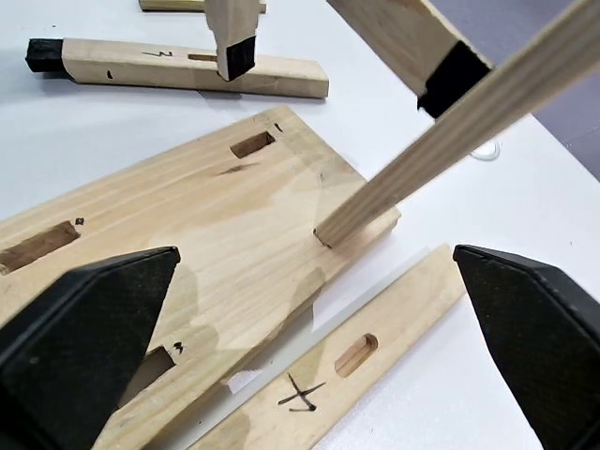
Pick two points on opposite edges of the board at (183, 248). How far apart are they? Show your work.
Real size ≈ 14.6 cm
Edge pixels: (124, 170), (260, 348)
Apparent size = sqrt((260 - 124)^2 + (348 - 170)^2) = 224 px
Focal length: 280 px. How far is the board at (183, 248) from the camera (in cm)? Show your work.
Distance from the camera = focal length * real size / apparent size = 280 * 14.6 / 224 = 18.2 cm
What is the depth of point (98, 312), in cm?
6.2
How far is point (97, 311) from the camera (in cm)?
6.2
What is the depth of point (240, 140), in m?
0.22
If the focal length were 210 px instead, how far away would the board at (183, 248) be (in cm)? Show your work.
Distance from the camera = focal length * real size / apparent size = 210 * 14.6 / 224 = 13.7 cm
